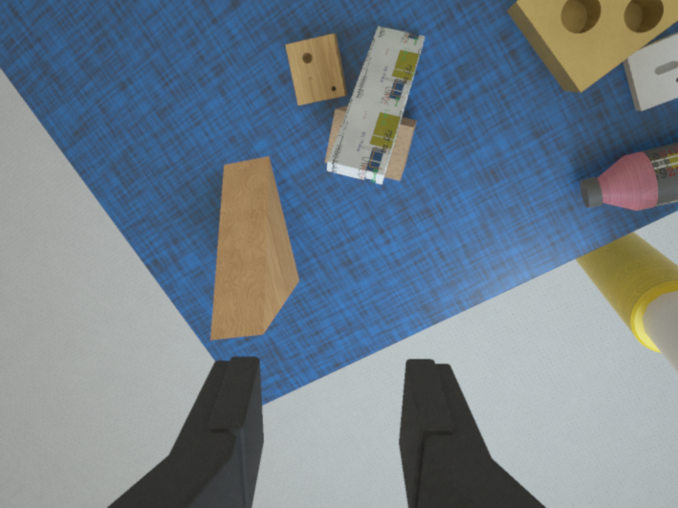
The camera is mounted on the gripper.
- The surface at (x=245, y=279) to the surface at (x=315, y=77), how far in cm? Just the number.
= 23
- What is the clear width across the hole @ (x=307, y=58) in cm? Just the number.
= 1
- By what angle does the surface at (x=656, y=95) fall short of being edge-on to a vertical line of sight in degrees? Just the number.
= 90
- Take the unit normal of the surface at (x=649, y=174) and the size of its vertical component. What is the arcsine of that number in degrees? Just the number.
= 66
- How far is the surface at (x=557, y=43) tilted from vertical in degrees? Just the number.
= 90
